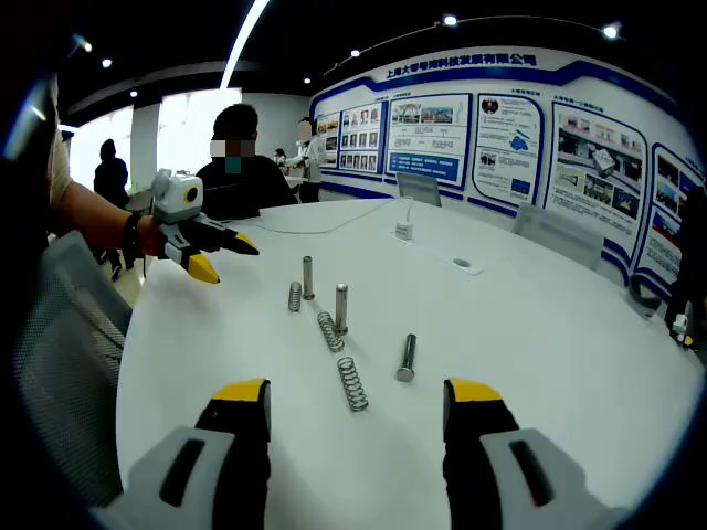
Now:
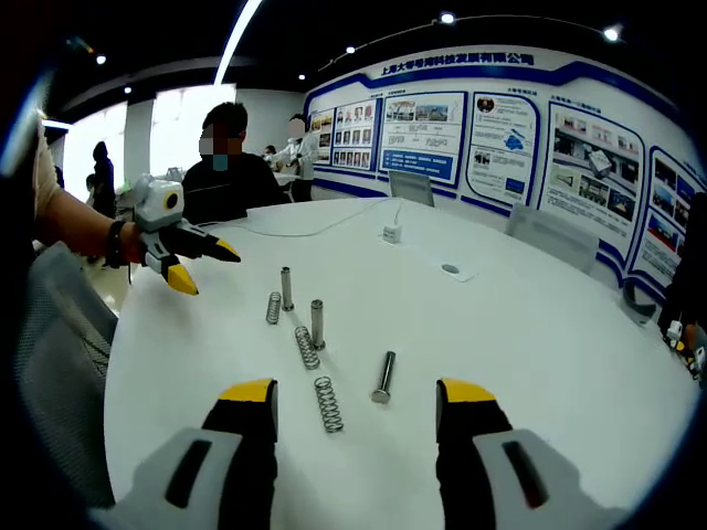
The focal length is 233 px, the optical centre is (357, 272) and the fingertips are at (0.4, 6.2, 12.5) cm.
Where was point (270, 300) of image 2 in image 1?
[290, 290]
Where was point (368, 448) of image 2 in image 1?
[388, 431]
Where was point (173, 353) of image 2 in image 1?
[191, 341]
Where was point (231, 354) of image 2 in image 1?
[253, 341]
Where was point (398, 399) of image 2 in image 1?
[420, 379]
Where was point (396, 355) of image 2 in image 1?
[416, 338]
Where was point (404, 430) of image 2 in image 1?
[425, 411]
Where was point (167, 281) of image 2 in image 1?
[187, 270]
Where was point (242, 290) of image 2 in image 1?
[261, 282]
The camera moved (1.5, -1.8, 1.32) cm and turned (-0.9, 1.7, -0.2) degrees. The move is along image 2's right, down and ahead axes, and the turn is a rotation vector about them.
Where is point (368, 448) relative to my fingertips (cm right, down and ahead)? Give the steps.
Match in image 1: (388, 431)
Lens distortion: too large to triangulate
Depth: about 14.2 cm
Right of the camera: about 0.8 cm
Down from the camera: about 13.6 cm
From the fingertips = (right, down, depth) - fingertips = (0.8, 13.6, 14.2) - (0.4, 6.2, 12.5) = (0.4, 7.4, 1.7) cm
Between the fingers? no
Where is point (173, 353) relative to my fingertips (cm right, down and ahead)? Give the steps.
Match in image 1: (191, 341)
Lens distortion: too large to triangulate
Depth: about 18.8 cm
Right of the camera: about -20.5 cm
Down from the camera: about 9.1 cm
From the fingertips = (right, down, depth) - fingertips = (-20.5, 9.1, 18.8) - (0.4, 6.2, 12.5) = (-20.9, 2.9, 6.3) cm
Between the fingers? no
